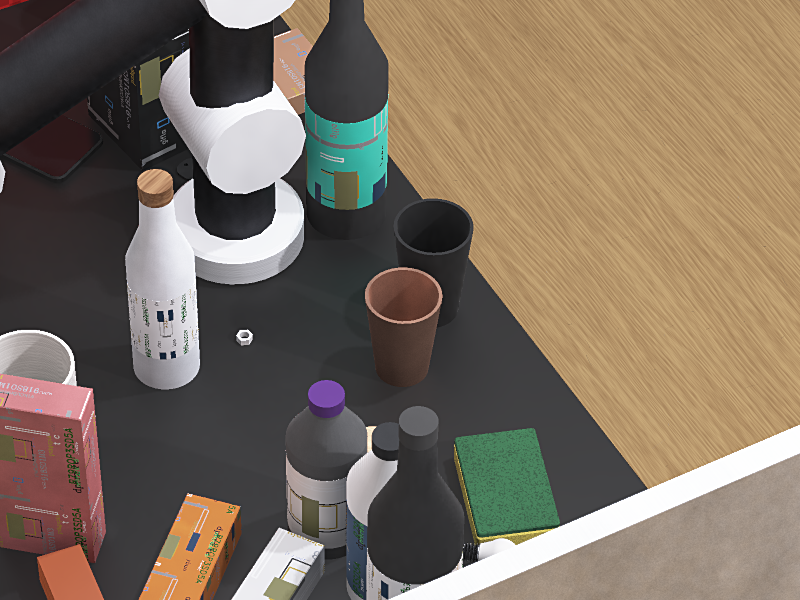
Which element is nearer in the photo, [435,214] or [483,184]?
[435,214]

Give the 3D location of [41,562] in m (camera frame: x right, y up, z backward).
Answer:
(-0.300, -0.219, -2.473)

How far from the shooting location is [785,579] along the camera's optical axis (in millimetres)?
2034

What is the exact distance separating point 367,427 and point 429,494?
0.317 m

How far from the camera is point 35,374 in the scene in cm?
261.9

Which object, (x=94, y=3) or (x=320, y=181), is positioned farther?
(x=320, y=181)

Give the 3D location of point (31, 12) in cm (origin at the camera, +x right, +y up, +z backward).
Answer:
(-37.3, 29.1, -299.8)

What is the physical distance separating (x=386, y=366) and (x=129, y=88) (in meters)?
0.380

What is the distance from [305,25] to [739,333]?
33.67 inches

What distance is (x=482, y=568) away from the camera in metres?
1.862

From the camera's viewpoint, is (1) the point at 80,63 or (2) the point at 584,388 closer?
(1) the point at 80,63

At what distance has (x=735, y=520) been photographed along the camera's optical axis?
1.948 meters

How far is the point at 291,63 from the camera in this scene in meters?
2.911

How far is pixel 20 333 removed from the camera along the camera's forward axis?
257.9 centimetres

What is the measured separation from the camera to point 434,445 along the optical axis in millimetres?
2240

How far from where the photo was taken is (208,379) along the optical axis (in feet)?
8.725

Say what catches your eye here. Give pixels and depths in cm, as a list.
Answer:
- sponge [505,486]: 254.4 cm

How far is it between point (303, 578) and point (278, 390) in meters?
0.245
